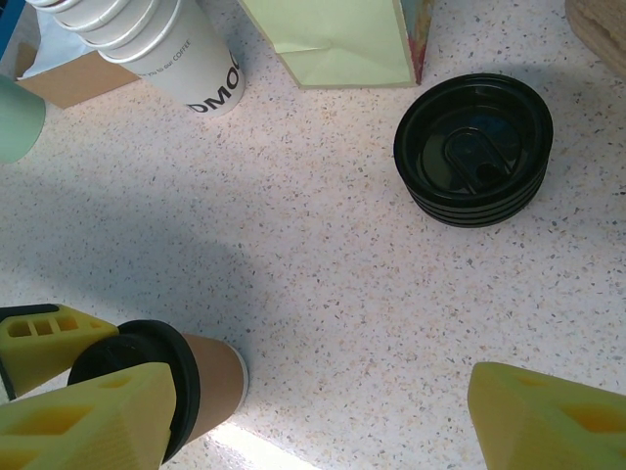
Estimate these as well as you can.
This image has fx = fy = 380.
The gap between the jaw tips and the lidded takeout coffee at pixel x=209, y=377 is about 169 mm.
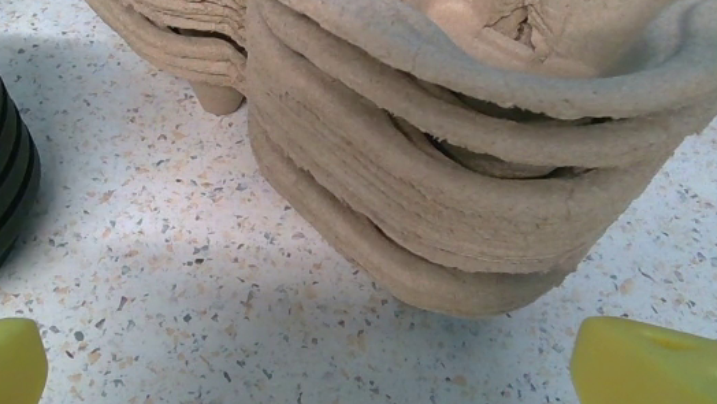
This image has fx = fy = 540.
The gap between the jaw tips and the pulp cup carriers at pixel x=448, y=128 is about 45 mm.
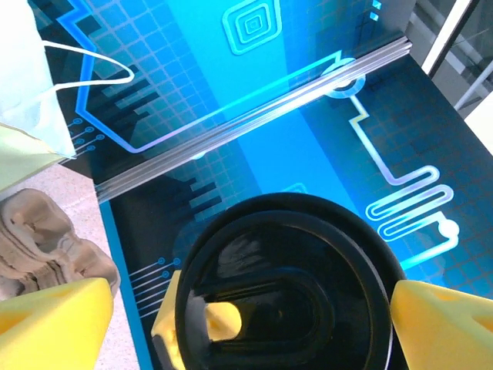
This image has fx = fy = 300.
The gap between the jaw tips and the black lid at pixel x=284, y=294 is about 23 mm.
